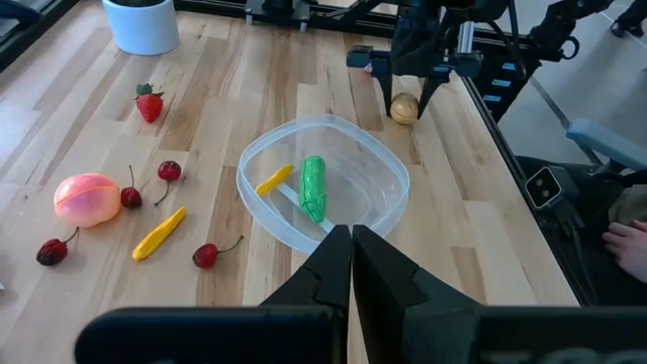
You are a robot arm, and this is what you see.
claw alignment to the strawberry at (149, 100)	left by 24.1 centimetres, then up by 1.5 centimetres
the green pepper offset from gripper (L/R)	left by 2.6 centimetres
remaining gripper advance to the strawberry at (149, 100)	33.6 centimetres
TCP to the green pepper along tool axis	28.1 centimetres
